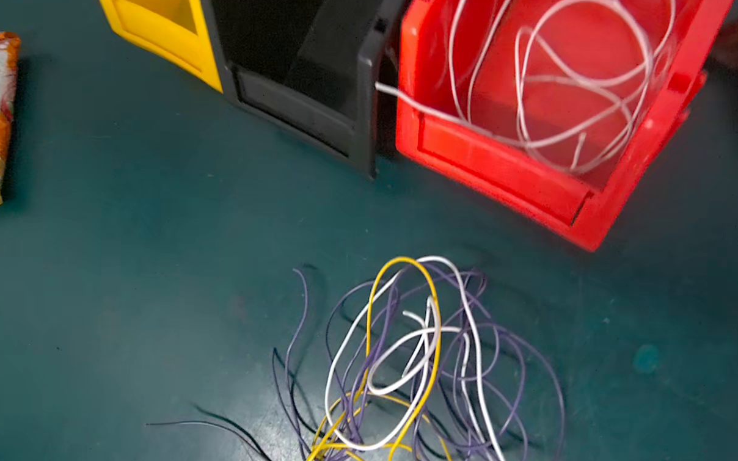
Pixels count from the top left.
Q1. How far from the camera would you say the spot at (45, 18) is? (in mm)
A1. That's 445 mm.

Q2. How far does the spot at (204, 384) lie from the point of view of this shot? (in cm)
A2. About 29.4 cm.

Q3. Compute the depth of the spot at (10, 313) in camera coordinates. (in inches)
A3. Roughly 14.9 in.

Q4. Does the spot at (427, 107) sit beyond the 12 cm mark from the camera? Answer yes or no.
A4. yes

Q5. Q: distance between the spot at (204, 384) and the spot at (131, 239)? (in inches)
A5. Estimated: 5.1 in.

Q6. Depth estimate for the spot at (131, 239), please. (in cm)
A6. Maybe 34.7 cm.

